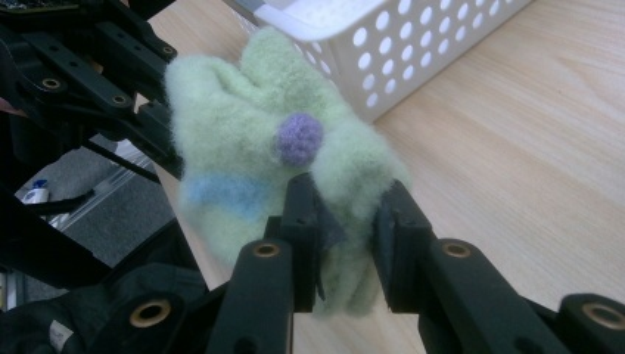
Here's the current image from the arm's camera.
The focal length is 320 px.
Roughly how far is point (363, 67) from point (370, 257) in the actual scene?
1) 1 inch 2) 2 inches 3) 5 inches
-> 3)
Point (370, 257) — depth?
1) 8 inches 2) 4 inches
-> 2)
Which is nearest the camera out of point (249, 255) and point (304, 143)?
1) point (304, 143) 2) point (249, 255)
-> 2)
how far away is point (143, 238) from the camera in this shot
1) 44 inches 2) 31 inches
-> 1)
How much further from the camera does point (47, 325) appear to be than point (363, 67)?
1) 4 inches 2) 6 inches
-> 1)
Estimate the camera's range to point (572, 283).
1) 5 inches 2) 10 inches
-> 1)
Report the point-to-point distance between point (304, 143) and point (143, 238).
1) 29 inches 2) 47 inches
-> 2)
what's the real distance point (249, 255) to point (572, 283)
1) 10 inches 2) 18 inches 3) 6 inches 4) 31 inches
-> 3)
